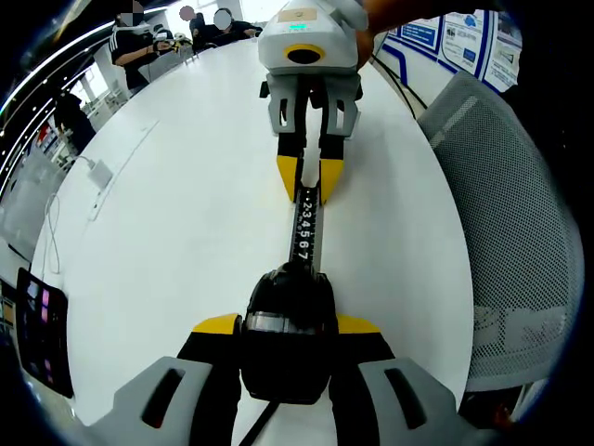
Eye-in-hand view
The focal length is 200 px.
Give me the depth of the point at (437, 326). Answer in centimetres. It's roughly 14.5 centimetres from the lens.
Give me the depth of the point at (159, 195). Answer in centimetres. It's roughly 23.3 centimetres from the lens.
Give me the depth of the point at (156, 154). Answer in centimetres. It's roughly 28.5 centimetres from the lens.
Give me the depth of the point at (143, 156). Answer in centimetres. It's roughly 29.1 centimetres from the lens.
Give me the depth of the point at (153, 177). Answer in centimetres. It's roughly 25.5 centimetres from the lens.
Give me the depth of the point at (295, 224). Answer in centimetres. It's roughly 19.4 centimetres from the lens.
